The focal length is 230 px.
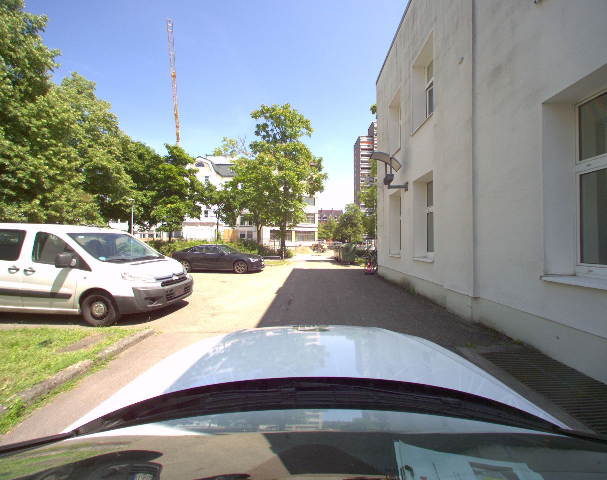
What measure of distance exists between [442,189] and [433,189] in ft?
1.99

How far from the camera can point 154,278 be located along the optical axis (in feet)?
15.2

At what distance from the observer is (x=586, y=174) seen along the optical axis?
2940mm

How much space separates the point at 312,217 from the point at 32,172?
158 feet

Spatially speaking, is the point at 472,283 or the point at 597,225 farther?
the point at 472,283

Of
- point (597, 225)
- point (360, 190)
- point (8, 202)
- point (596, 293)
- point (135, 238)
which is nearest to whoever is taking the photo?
point (596, 293)

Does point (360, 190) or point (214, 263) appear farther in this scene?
point (360, 190)

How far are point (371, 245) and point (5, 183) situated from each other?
4265 cm

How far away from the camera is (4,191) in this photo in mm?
8994

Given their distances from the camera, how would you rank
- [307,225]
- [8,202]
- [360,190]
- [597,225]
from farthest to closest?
1. [307,225]
2. [360,190]
3. [8,202]
4. [597,225]

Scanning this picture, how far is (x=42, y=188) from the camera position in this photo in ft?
32.8

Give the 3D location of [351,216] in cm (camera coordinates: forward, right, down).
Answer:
(6349, 1224, -607)

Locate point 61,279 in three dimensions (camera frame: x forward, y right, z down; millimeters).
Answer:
(4176, -4533, 742)

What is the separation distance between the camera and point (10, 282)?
168 inches

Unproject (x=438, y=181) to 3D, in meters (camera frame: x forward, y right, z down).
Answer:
(5.41, 3.11, -1.35)

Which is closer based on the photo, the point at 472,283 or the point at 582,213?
the point at 582,213

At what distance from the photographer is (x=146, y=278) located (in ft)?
14.8

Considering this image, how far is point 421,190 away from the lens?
682 centimetres

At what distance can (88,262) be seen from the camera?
13.7ft

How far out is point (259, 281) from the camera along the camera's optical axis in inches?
340

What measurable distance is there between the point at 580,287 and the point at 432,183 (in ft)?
11.7

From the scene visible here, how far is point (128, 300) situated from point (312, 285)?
5144mm

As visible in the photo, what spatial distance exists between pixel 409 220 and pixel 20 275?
9015mm
